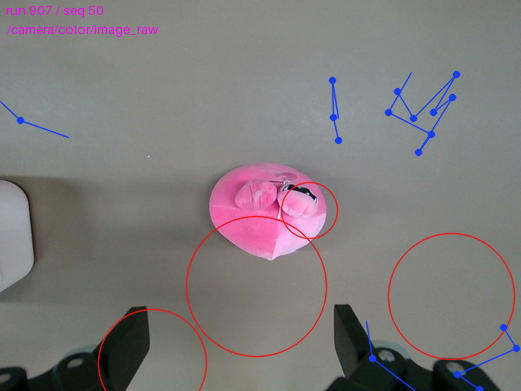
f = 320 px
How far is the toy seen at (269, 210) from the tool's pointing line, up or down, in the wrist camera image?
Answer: 0.010 m up
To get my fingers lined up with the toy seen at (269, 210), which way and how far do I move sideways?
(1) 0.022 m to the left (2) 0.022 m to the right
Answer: 2
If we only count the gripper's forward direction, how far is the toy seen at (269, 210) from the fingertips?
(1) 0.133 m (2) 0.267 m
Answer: 2
